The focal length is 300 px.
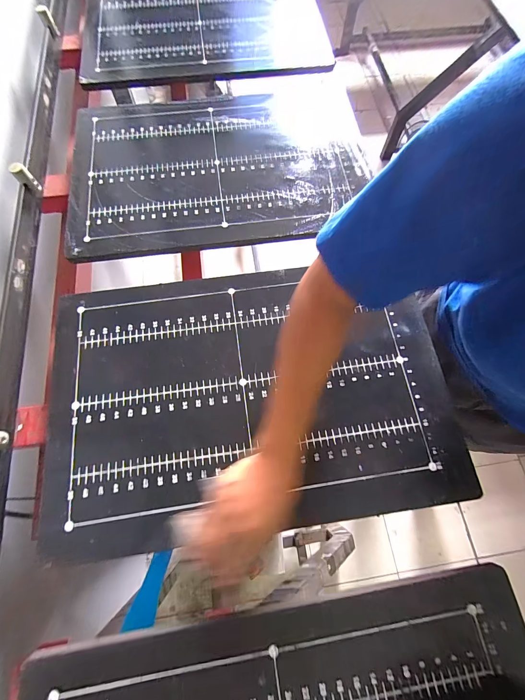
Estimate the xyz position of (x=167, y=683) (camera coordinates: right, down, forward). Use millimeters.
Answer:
(-110, 386, 353)

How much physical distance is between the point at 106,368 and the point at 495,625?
0.62m

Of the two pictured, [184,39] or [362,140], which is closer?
[184,39]

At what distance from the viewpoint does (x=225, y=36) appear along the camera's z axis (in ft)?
2.57

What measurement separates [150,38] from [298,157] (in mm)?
557

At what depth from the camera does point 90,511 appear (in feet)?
1.34

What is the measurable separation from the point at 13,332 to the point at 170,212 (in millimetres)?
337

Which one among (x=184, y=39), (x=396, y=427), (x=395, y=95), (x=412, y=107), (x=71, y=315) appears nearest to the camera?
(x=396, y=427)

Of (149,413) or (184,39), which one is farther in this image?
(184,39)

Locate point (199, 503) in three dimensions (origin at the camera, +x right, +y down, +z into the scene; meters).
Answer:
(-0.084, 0.205, 0.407)

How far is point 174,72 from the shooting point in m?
0.73

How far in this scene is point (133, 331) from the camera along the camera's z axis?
49.4 cm

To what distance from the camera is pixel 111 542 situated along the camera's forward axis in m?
0.40

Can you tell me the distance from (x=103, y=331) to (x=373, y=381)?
0.44 m

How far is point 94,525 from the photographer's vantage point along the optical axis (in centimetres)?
40.3

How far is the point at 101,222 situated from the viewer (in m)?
0.57

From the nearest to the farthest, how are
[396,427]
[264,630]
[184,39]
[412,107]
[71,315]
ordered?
[264,630] < [396,427] < [71,315] < [184,39] < [412,107]

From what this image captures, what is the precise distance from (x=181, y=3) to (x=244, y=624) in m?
1.38

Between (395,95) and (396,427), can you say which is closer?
(396,427)

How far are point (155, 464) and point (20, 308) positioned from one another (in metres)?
0.35

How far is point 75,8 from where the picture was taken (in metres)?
0.91

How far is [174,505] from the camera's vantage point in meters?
0.41

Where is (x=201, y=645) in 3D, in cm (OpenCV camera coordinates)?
(-7.3, 35.1, 36.3)
